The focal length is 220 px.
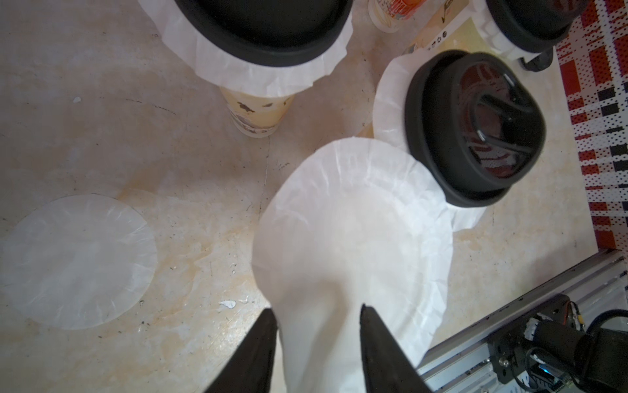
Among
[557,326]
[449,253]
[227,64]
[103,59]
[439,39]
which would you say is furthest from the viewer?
[557,326]

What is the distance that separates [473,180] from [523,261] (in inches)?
16.24

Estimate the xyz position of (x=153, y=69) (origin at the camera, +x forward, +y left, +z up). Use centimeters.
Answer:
(24.0, 17.8, 12.7)

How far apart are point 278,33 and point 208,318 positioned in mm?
262

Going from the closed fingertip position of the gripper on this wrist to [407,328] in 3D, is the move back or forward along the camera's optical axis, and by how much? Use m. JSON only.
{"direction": "forward", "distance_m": 0.024}

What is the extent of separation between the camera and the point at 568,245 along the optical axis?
424mm

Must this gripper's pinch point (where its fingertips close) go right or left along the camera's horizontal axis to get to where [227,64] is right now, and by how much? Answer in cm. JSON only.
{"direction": "left", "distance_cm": 4.1}

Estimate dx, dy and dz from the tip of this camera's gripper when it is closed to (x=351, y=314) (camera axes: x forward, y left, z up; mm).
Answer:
(12, -16, -5)

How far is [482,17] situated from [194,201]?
302 mm

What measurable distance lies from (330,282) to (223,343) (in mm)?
212

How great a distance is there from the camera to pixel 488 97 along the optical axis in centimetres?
11.9

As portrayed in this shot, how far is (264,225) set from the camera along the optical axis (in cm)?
9.7

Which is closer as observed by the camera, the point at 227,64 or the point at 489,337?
the point at 227,64

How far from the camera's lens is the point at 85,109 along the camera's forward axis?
0.220 meters

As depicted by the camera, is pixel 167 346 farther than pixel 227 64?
Yes

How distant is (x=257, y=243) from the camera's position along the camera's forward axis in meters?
0.098

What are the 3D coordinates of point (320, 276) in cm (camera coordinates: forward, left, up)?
(10.3, -0.2, -3.6)

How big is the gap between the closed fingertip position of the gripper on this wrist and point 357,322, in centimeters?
2.5

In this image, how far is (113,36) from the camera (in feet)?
0.757

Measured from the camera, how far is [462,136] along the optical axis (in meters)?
0.106

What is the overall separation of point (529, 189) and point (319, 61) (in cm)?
48.5

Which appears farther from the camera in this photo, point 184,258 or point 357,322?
point 184,258

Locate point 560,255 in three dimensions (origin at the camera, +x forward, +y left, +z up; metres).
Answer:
(0.415, -0.457, -0.108)

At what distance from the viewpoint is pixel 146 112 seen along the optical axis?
9.28 inches

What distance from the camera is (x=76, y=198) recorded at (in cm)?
21.4

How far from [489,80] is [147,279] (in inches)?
12.65

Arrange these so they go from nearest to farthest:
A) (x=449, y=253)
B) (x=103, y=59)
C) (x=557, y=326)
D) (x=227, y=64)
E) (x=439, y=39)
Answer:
1. (x=227, y=64)
2. (x=449, y=253)
3. (x=439, y=39)
4. (x=103, y=59)
5. (x=557, y=326)
